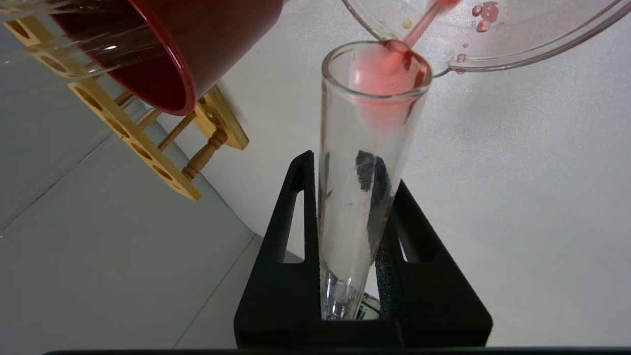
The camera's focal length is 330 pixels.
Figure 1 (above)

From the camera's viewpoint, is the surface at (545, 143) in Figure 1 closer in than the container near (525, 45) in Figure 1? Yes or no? No
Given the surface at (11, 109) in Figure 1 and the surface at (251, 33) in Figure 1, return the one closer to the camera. The surface at (251, 33) in Figure 1
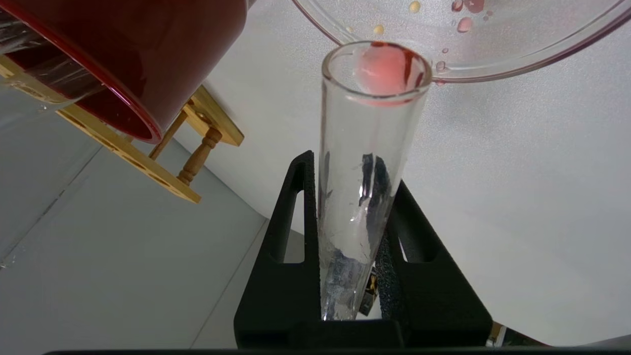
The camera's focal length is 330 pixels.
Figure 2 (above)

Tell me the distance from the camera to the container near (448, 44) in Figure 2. Approx. 3.9 in
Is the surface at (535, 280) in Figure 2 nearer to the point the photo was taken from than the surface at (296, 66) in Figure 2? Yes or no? No
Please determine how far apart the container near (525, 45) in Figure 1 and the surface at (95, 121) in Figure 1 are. Approx. 19.5 in
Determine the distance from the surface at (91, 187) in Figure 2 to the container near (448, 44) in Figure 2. Approx. 19.9 in
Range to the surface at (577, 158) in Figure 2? Approx. 6.0 in
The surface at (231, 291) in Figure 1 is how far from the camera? Approx. 31.2 in
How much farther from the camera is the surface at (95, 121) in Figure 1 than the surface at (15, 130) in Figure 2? 2.8 in
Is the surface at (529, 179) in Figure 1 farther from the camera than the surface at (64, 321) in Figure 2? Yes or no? No
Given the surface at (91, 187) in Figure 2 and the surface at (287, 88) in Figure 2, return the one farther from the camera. The surface at (91, 187) in Figure 2
